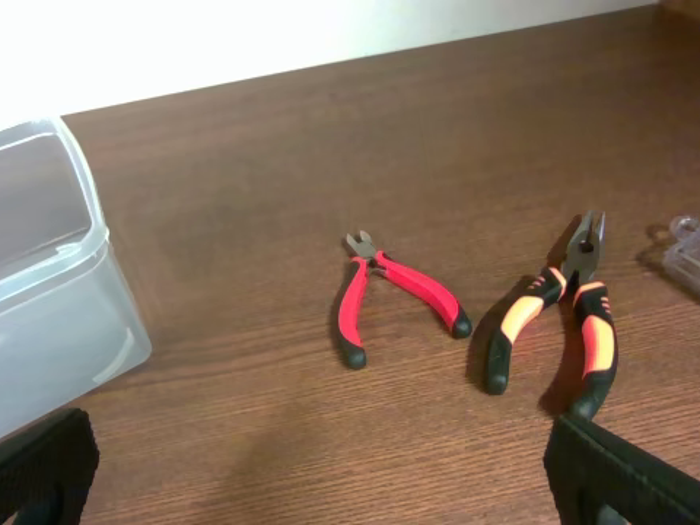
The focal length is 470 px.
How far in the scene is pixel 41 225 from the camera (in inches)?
13.83

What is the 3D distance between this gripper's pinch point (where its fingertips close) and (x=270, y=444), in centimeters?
15.9

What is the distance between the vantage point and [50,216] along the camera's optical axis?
347 mm

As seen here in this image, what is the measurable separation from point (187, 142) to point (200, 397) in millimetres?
302

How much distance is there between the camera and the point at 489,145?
1.392 ft

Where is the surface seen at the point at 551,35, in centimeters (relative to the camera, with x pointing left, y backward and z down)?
(-24.7, -59.3, -27.9)

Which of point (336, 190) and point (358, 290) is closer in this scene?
point (358, 290)

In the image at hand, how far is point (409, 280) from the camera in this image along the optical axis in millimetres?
302

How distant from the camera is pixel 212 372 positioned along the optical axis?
0.272 m

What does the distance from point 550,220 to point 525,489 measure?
0.640 feet

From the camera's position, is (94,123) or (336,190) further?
(94,123)

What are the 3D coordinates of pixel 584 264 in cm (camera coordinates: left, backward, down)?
(-14.2, -29.7, 0.1)

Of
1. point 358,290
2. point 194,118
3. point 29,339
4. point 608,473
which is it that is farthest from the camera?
point 194,118

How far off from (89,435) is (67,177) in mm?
292

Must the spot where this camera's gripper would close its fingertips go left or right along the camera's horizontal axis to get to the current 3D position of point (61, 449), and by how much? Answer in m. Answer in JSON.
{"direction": "left", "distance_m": 0.045}

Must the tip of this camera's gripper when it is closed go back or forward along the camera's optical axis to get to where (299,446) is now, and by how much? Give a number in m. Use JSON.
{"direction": "forward", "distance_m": 0.142}

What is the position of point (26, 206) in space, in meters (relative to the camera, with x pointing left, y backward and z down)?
(0.242, -0.337, -0.042)

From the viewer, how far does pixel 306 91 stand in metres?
0.535

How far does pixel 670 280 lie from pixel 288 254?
0.802ft

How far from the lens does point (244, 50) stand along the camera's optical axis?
1.818 ft

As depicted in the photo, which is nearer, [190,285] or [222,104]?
[190,285]

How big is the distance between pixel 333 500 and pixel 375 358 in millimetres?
81

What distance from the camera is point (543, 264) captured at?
31.6cm

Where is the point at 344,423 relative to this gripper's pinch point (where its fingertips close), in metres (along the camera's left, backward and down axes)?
(-0.003, -0.150, 0.049)

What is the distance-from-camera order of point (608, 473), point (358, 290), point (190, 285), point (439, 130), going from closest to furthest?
point (608, 473) < point (358, 290) < point (190, 285) < point (439, 130)

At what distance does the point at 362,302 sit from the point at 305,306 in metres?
0.036

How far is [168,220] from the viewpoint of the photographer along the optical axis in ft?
1.244
